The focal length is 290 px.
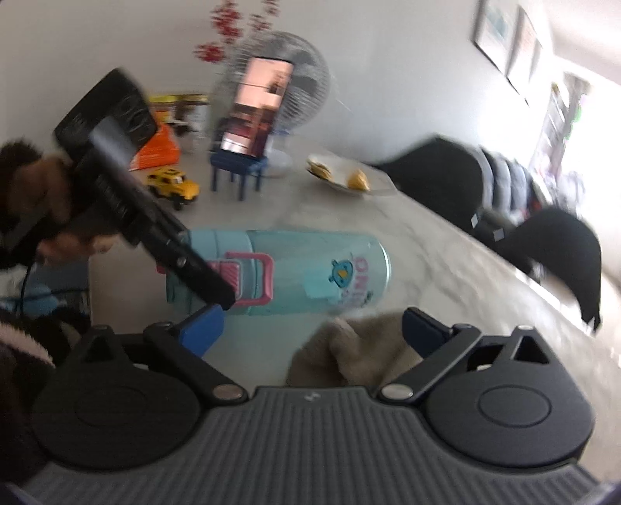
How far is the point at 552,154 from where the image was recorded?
3034mm

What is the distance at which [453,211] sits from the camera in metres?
1.005

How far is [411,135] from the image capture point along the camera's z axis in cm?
127.6

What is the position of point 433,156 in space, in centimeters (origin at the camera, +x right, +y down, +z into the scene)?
(50.5, -34.1, 109.2)

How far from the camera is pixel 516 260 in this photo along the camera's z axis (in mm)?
912

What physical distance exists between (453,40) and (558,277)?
118.5 cm

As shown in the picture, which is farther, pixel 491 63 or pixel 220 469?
pixel 491 63

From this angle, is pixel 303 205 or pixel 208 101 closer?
pixel 303 205

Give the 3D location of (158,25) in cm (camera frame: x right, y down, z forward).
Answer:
(-35.4, -49.2, 45.4)

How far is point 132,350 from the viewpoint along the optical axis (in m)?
0.073

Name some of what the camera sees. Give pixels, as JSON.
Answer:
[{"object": "cloth", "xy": [356, 349]}]

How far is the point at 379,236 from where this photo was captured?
406 millimetres

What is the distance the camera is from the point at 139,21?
0.425 metres

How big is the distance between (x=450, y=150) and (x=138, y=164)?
3.646 ft

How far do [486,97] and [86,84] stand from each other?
2.081m

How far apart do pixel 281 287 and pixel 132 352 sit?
13.1cm

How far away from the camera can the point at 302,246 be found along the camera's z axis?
0.706 ft

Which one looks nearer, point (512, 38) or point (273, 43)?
point (273, 43)
